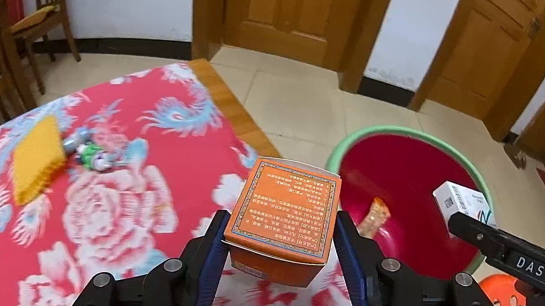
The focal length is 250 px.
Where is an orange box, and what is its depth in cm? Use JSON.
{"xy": [284, 219], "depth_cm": 10.3}
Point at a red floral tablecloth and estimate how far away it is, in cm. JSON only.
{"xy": [98, 211], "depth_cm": 17.4}
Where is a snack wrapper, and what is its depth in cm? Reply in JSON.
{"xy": [376, 215], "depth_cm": 47.4}
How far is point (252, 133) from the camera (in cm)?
27.4
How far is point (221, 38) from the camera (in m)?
1.469
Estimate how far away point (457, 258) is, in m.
0.275
